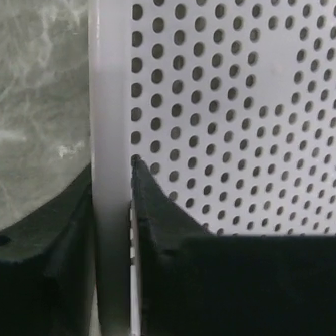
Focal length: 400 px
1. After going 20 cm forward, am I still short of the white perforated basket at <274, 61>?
No.
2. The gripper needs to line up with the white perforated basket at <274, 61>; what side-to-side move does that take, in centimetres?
Right: 8.1 cm.
